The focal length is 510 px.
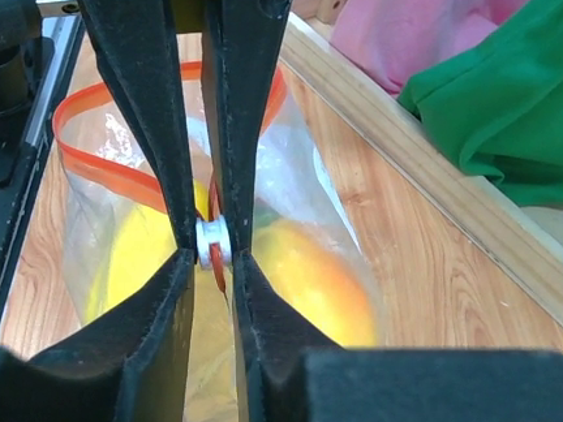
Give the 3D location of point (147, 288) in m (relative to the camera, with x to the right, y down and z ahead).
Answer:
(-0.029, 0.017, 0.109)

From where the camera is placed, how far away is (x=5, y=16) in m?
0.355

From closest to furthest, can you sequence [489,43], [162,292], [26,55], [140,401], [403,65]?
[140,401] → [162,292] → [489,43] → [26,55] → [403,65]

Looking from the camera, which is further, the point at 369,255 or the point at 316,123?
the point at 316,123

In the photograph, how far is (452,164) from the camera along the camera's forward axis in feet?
1.555

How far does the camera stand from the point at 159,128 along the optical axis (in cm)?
12.4

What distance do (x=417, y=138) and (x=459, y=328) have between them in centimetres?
17.6

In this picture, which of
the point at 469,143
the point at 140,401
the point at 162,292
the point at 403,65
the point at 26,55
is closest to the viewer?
the point at 140,401

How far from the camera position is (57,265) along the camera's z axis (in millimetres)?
382

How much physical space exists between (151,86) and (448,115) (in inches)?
14.22

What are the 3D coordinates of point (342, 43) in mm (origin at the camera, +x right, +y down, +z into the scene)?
(62, -174, 527)

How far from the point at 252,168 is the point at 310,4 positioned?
21.53 inches

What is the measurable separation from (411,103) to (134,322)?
1.448ft

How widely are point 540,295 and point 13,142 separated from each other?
19.04 inches

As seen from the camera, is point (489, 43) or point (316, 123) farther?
point (316, 123)

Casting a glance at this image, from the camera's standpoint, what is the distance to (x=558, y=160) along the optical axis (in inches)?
18.13

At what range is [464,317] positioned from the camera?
1.456 ft

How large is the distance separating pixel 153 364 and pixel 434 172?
45.4cm

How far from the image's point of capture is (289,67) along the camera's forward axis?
23.16 inches

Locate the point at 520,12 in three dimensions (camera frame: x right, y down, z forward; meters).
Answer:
(0.166, -0.139, 0.364)

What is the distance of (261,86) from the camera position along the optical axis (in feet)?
0.411

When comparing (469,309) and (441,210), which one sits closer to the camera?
(469,309)

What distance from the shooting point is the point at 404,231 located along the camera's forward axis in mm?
484
